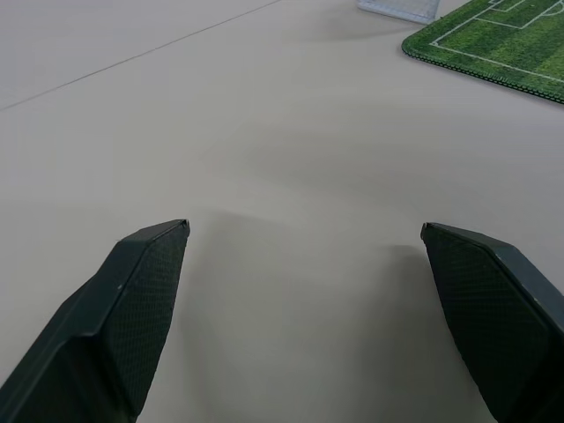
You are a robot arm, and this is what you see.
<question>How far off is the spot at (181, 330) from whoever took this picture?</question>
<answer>Roughly 9.2 cm.</answer>
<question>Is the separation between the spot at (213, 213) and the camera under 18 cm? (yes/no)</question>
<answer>Yes.</answer>
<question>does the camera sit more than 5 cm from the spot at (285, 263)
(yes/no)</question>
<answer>Yes.</answer>
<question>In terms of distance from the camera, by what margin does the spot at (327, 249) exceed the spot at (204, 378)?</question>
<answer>Roughly 2.2 cm.</answer>
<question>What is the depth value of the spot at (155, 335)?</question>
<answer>Roughly 7.4 cm.</answer>
